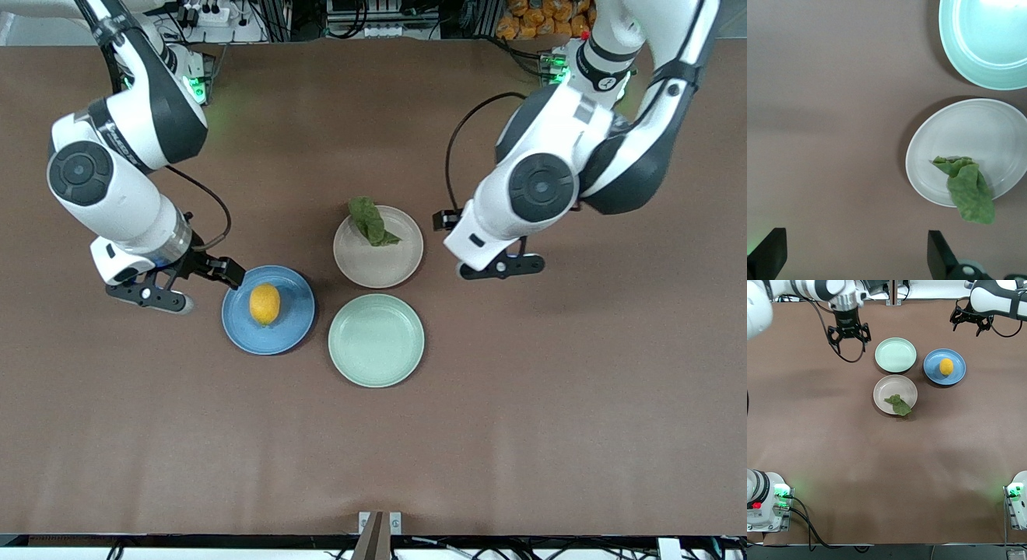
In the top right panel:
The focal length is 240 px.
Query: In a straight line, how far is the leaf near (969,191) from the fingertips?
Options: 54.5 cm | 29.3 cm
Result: 29.3 cm
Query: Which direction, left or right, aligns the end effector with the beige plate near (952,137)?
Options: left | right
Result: right
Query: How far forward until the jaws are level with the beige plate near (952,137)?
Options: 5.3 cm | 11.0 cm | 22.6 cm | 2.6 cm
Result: 22.6 cm
